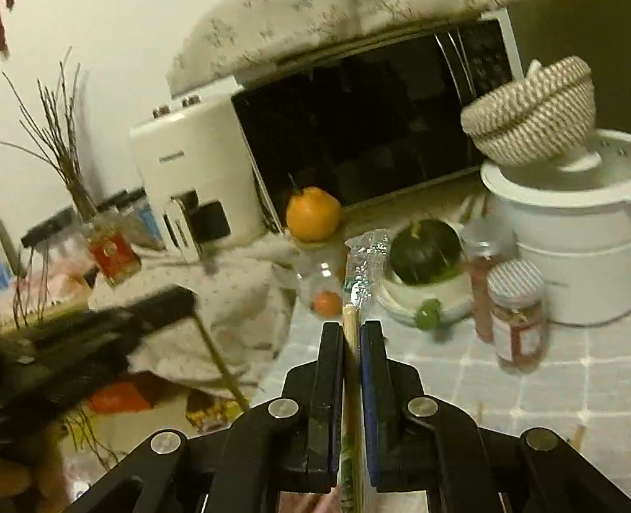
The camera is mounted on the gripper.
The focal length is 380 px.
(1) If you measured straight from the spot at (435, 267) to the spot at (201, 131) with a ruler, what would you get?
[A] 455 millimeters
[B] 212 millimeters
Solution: A
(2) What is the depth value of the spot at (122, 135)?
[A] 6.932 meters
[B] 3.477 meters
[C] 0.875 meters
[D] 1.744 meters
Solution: C
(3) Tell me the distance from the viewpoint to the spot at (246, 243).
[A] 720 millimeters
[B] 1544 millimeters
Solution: A
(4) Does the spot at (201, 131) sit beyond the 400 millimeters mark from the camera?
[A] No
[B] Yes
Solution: B
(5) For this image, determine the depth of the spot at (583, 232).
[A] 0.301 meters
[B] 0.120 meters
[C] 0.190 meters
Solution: A
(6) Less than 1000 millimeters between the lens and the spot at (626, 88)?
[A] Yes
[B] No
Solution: A
